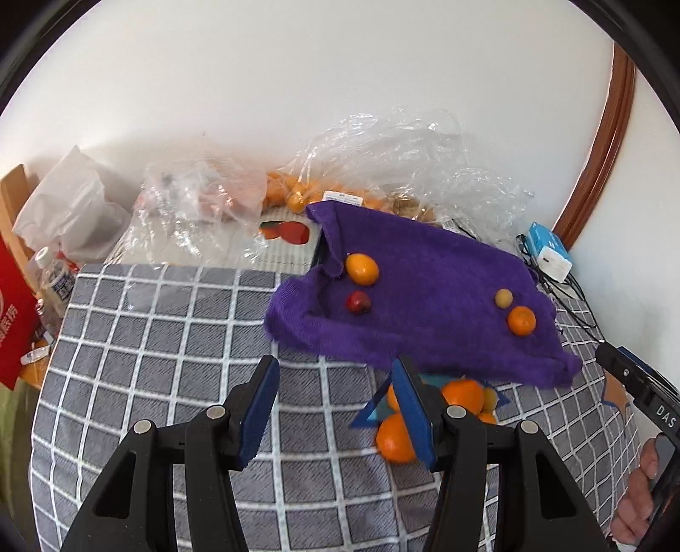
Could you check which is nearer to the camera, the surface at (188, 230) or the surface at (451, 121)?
the surface at (188, 230)
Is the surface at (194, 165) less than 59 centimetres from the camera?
yes
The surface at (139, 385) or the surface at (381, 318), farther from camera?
the surface at (381, 318)
